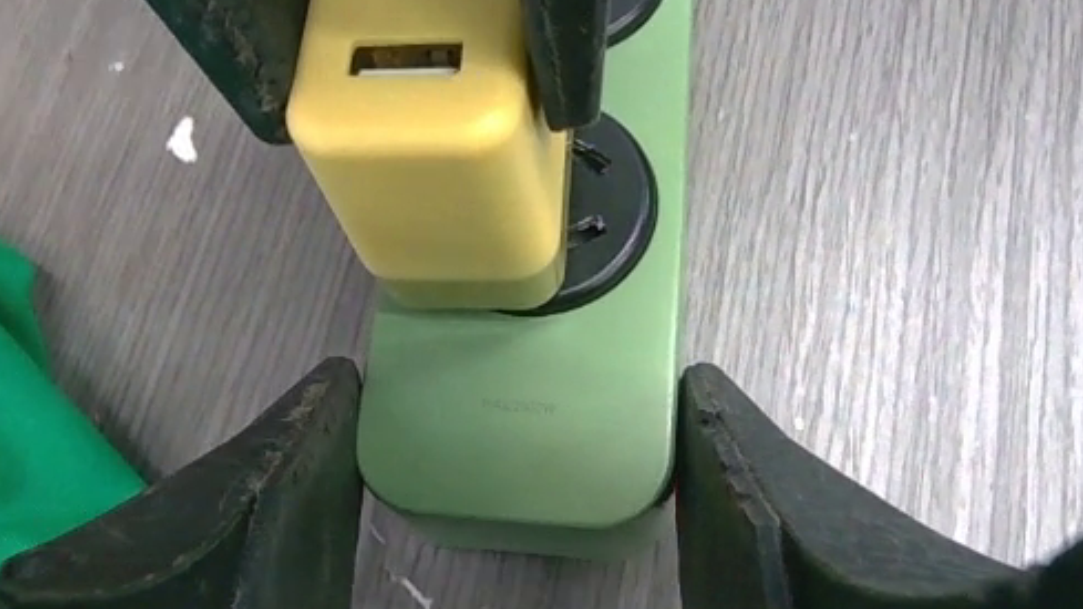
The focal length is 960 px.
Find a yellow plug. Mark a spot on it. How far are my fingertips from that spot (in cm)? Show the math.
Where the fingertips would meet: pixel (512, 387), depth ≈ 14.9 cm
Yellow plug: pixel (428, 145), depth ≈ 9.8 cm
Ahead = object depth - fingertip depth = 9.8 - 14.9 = -5.1 cm
Right of the fingertips ≈ -0.8 cm
Down from the fingertips ≈ -3.1 cm
Total distance = sqrt(ahead^2 + right^2 + down^2) = sqrt((-5.1)^2 + (-0.8)^2 + (-3.1)^2) = 6.0 cm
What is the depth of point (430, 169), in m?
0.10
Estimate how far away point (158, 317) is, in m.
0.19
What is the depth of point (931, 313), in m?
0.17
